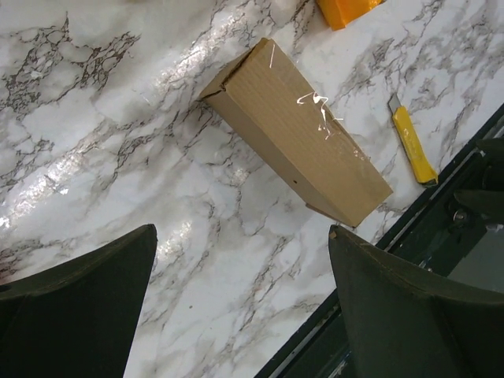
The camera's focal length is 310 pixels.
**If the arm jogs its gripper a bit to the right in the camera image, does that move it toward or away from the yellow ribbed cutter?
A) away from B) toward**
B

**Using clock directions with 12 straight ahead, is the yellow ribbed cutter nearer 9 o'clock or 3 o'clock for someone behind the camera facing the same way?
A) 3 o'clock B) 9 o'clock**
A

